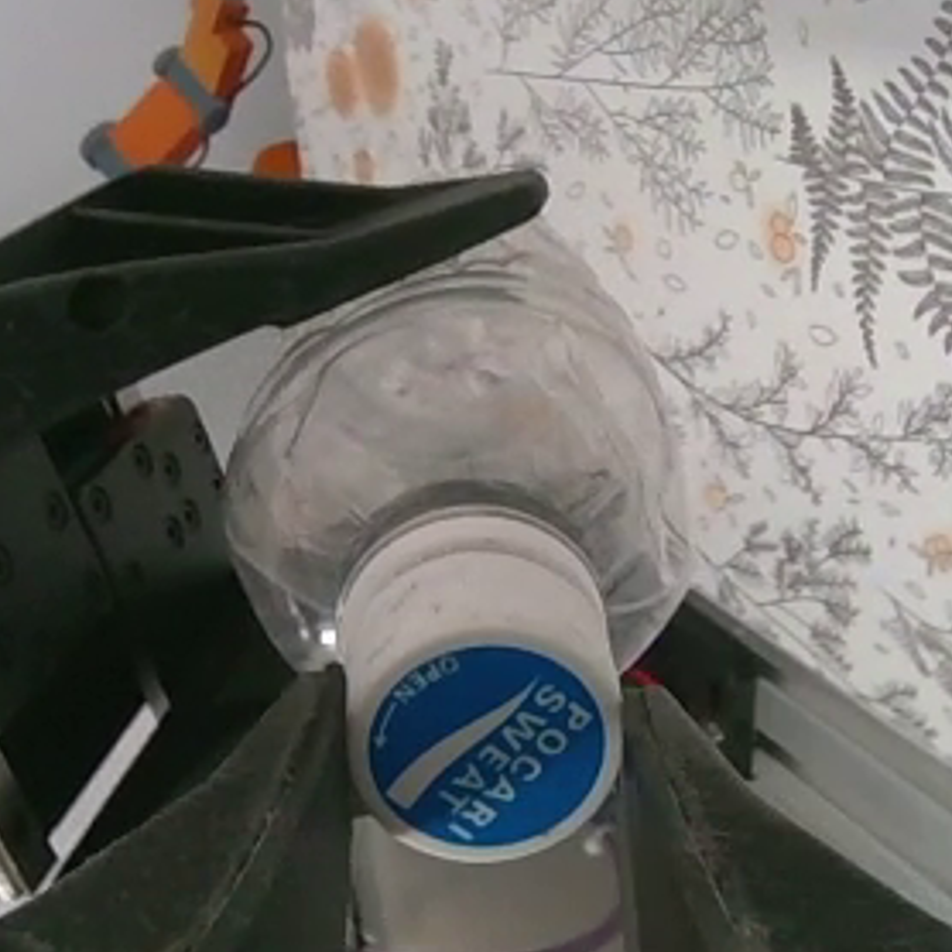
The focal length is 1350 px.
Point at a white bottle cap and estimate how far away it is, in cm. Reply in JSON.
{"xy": [474, 618], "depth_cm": 13.7}
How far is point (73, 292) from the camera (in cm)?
18.8
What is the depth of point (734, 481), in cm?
42.5
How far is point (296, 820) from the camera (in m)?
0.101
